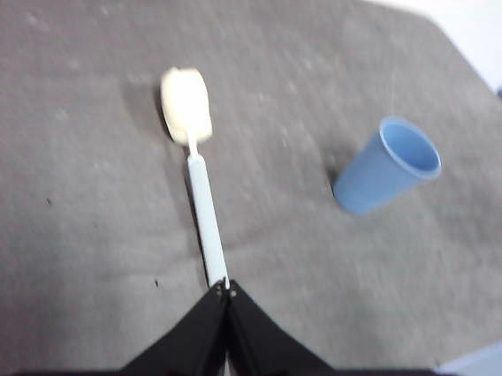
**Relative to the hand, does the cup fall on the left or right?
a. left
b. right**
b.

